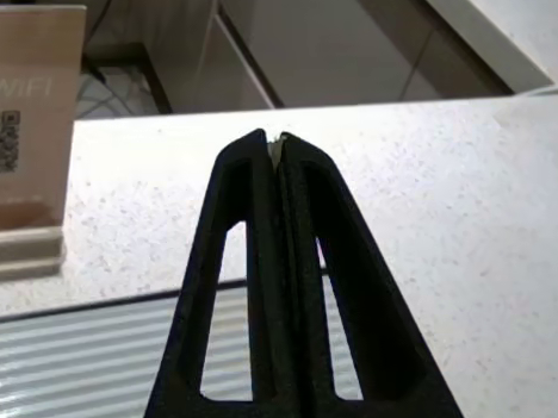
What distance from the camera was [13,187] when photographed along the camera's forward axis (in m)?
0.42

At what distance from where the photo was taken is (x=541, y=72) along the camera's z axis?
0.77 meters

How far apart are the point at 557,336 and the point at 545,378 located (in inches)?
1.52

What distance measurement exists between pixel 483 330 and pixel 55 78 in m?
0.30

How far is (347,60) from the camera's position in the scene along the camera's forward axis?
1126 mm

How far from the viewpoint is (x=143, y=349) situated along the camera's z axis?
0.790ft

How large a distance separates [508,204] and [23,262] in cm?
36.1

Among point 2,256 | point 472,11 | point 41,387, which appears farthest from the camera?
point 472,11

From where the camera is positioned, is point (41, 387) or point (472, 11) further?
point (472, 11)

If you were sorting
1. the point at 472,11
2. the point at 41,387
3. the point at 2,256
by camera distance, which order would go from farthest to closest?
the point at 472,11, the point at 2,256, the point at 41,387

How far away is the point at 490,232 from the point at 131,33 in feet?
5.10

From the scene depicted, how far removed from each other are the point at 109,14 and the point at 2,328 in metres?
1.80

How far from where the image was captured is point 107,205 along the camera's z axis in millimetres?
490

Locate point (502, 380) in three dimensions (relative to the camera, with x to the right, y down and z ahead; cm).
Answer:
(13.2, 10.2, 47.7)

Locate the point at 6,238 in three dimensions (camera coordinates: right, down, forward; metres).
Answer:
(-0.160, 0.018, 0.443)

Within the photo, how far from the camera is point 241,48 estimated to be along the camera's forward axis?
146.3 centimetres

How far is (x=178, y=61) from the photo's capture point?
1761 mm

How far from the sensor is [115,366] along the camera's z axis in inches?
9.13

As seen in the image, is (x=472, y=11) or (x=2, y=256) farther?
(x=472, y=11)

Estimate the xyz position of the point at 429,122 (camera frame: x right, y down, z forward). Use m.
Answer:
(0.123, -0.072, 0.657)

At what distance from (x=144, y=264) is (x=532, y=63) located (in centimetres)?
48.7

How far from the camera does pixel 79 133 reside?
53.3 cm
